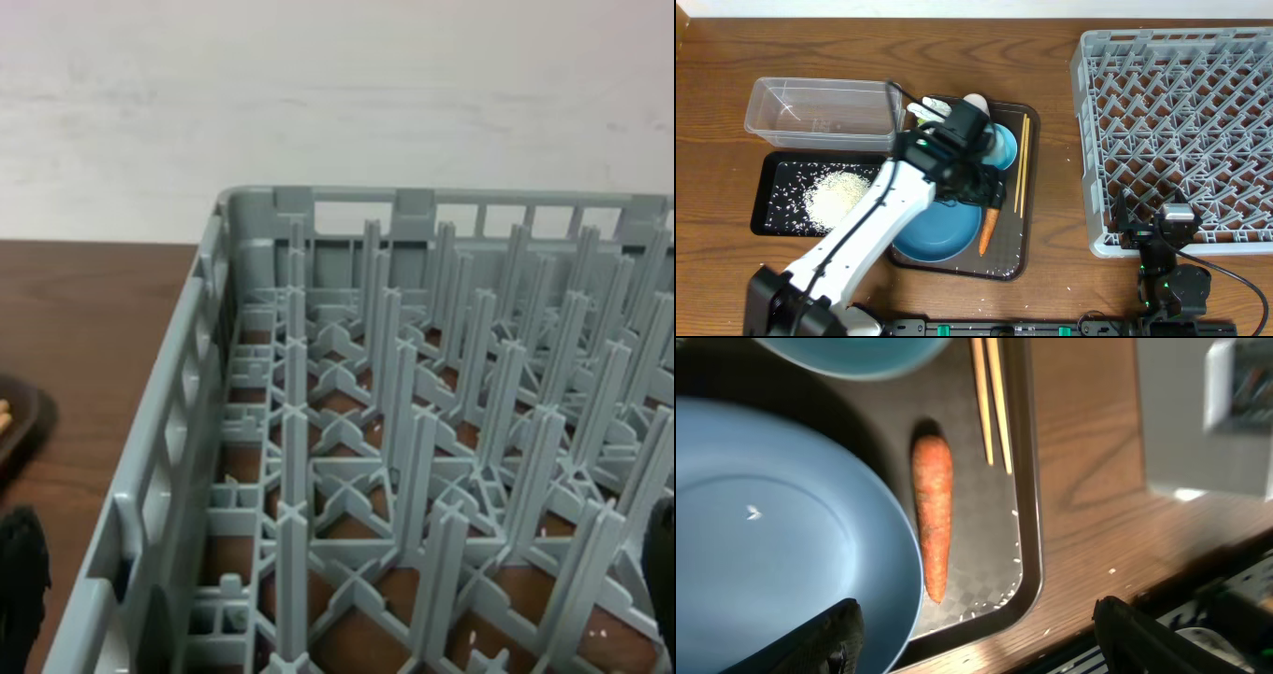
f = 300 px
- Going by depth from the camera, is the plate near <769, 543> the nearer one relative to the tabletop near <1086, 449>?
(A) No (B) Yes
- (B)
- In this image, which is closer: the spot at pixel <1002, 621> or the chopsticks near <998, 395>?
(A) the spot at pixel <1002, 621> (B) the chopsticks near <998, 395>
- (B)
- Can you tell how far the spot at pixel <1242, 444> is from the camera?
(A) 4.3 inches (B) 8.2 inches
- (B)
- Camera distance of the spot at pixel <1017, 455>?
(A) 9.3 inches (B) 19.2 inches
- (A)
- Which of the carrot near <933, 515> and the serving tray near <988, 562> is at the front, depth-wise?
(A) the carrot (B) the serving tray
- (A)
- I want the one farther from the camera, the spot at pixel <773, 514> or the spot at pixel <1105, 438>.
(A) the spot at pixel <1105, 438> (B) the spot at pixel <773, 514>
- (A)
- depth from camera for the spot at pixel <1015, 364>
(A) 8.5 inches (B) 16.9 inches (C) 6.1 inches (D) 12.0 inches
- (A)
